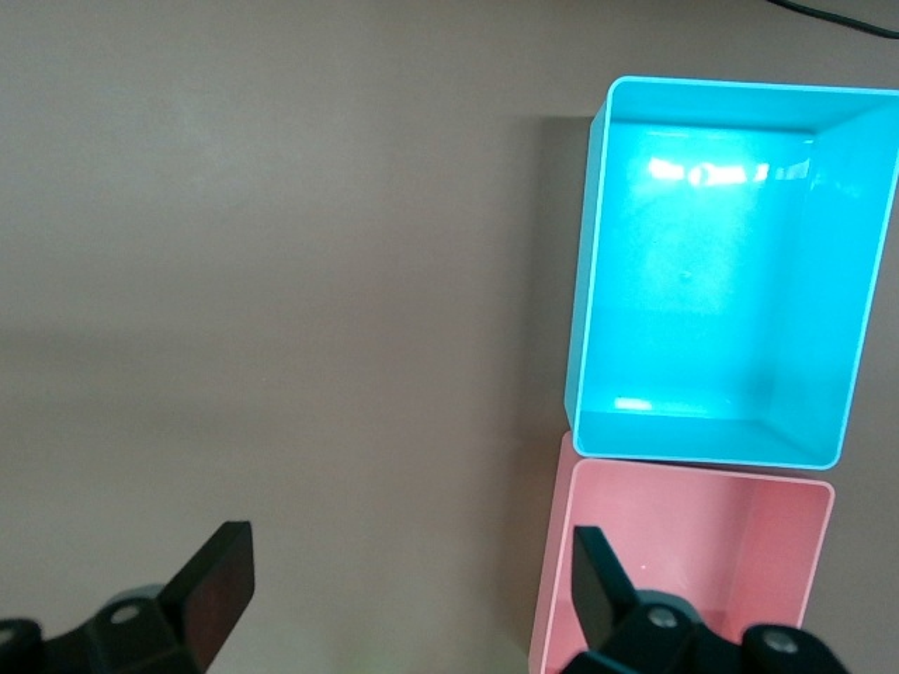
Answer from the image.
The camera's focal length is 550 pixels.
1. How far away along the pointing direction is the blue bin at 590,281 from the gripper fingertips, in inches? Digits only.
12
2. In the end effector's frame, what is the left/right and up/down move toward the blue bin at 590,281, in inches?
right: 5, up: 3
